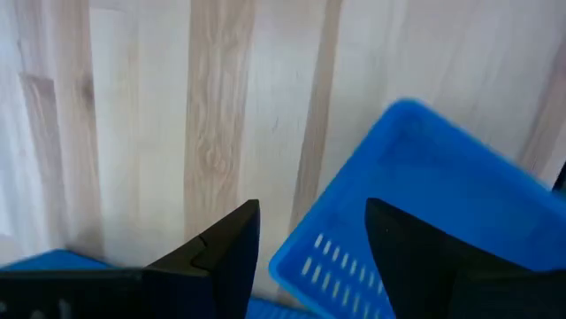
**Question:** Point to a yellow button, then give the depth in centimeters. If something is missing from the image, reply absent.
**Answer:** absent

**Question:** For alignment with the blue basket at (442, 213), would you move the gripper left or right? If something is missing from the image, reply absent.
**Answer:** right

